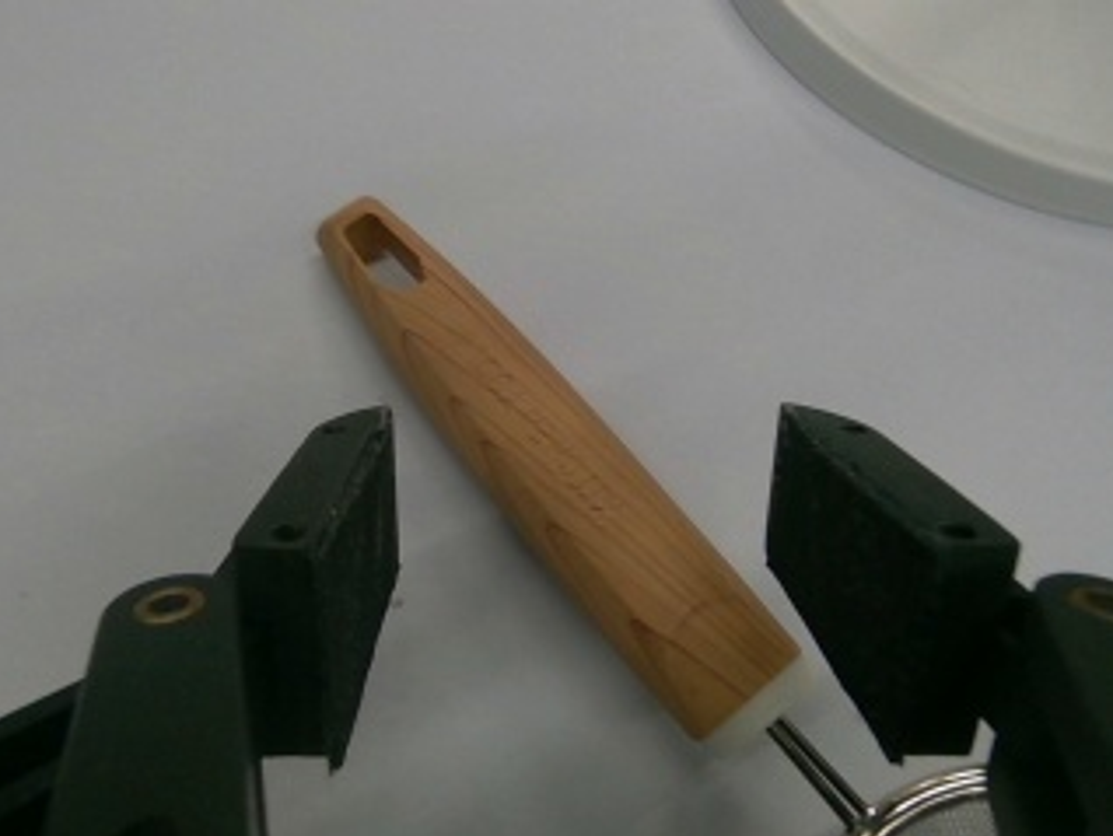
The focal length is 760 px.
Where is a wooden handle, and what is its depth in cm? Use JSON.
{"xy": [635, 561], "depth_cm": 11.6}
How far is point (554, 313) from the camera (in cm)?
15.9
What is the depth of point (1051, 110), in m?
0.193
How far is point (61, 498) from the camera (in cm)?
13.4
